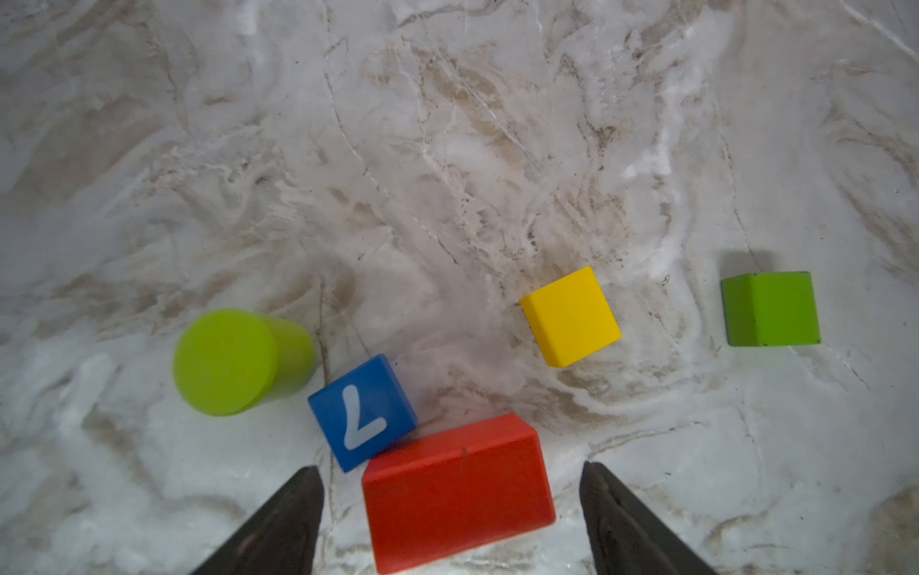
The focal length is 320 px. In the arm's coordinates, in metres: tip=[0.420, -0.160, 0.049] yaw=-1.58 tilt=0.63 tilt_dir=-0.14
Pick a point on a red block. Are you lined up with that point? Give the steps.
Red block: at (457, 492)
Going straight down, the gripper lands at: (447, 472)
Offset right in the picture: about 0.003 m
Offset up in the picture: about -0.006 m
Picture right, in the arm's axes = (cos(yaw), sin(yaw)) = (cos(-1.58), sin(-1.58)) = (-0.009, -1.000)
Picture up, in the arm's axes = (-sin(yaw), cos(yaw)) = (1.000, -0.009)
Move = offset right * picture right + offset up * picture up = 0.003 * (-0.009, -1.000) + (-0.006) * (1.000, -0.009) = (-0.006, -0.003) m
New position = tip + move = (0.420, -0.160) + (-0.006, -0.003) = (0.414, -0.163) m
Length of the move = sqrt((-0.006)^2 + (-0.003)^2) = 0.007 m
Lined up (within 0.02 m)? 0.007 < 0.02, so yes
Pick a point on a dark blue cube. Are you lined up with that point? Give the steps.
Dark blue cube: at (365, 414)
Going straight down, the gripper lands at: (447, 472)
Offset right in the picture: about -0.030 m
Offset up in the picture: about 0.017 m
Picture right, in the arm's axes = (cos(yaw), sin(yaw)) = (cos(-1.58), sin(-1.58)) = (-0.009, -1.000)
Picture up, in the arm's axes = (-sin(yaw), cos(yaw)) = (1.000, -0.009)
Move = offset right * picture right + offset up * picture up = -0.030 * (-0.009, -1.000) + 0.017 * (1.000, -0.009) = (0.017, 0.030) m
New position = tip + move = (0.420, -0.160) + (0.017, 0.030) = (0.437, -0.130) m
Length of the move = sqrt(0.017^2 + 0.030^2) = 0.034 m
Lined up (within 0.02 m)? 0.034 >= 0.02, so no
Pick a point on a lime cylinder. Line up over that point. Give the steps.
Lime cylinder: at (244, 360)
Going straight down, the gripper lands at: (447, 472)
Offset right in the picture: about -0.062 m
Offset up in the picture: about 0.035 m
Picture right, in the arm's axes = (cos(yaw), sin(yaw)) = (cos(-1.58), sin(-1.58)) = (-0.009, -1.000)
Picture up, in the arm's axes = (-sin(yaw), cos(yaw)) = (1.000, -0.009)
Move = offset right * picture right + offset up * picture up = -0.062 * (-0.009, -1.000) + 0.035 * (1.000, -0.009) = (0.036, 0.062) m
New position = tip + move = (0.420, -0.160) + (0.036, 0.062) = (0.456, -0.098) m
Length of the move = sqrt(0.036^2 + 0.062^2) = 0.072 m
Lined up to begin with (within 0.02 m)? 0.072 >= 0.02, so no
